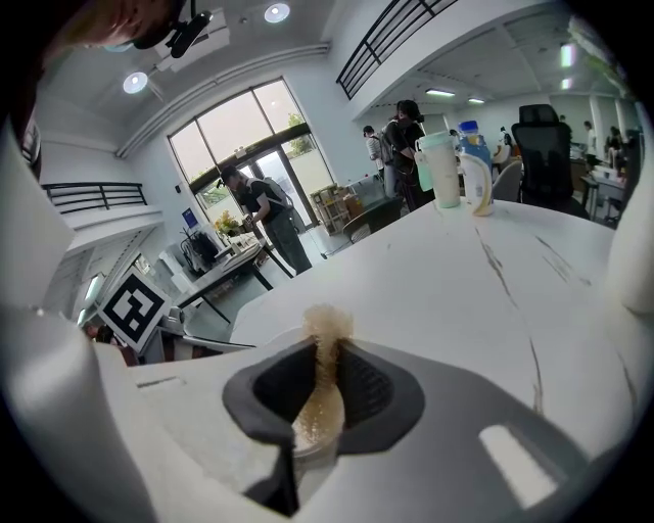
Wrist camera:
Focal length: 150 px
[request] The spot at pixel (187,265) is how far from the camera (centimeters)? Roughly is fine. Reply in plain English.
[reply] From the viewpoint of this photo, the spot at pixel (187,265) is 301cm away.
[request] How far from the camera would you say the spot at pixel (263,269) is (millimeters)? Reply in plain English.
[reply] The spot at pixel (263,269) lies at roughly 3119mm from the camera.
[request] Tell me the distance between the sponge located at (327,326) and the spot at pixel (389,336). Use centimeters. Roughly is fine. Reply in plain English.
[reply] In the real scene, the sponge located at (327,326) and the spot at pixel (389,336) are separated by 10cm, point to point.
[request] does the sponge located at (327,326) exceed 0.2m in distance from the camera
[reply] No
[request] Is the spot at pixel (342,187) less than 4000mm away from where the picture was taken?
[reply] Yes
